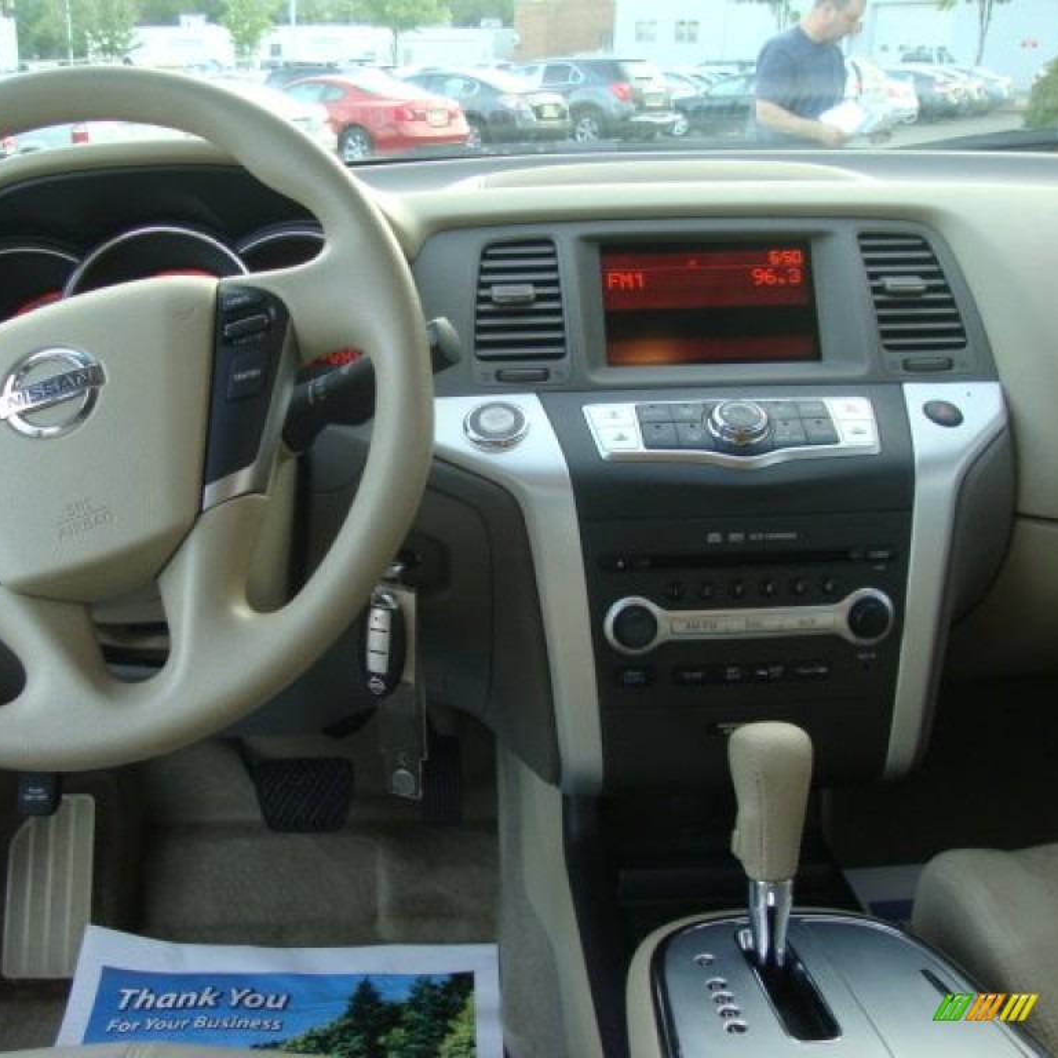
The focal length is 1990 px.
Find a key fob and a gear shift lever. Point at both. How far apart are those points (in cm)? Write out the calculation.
Key fob: at (382, 644), depth ≈ 123.9 cm
Gear shift lever: at (770, 825), depth ≈ 114.4 cm
Gap in the image plane ≈ 24.3 cm
Depth gap = 123.9 - 114.4 = 9.5 cm
Total distance = sqrt(gap in the image plane^2 + depth gap^2) = sqrt(24.3^2 + 9.5^2) = 26.1 cm
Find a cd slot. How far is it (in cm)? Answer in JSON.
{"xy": [750, 559], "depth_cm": 124.3}
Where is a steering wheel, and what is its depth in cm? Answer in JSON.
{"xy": [83, 448], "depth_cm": 103.4}
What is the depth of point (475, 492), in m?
1.23
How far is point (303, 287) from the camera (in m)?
1.06
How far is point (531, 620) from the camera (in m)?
1.26
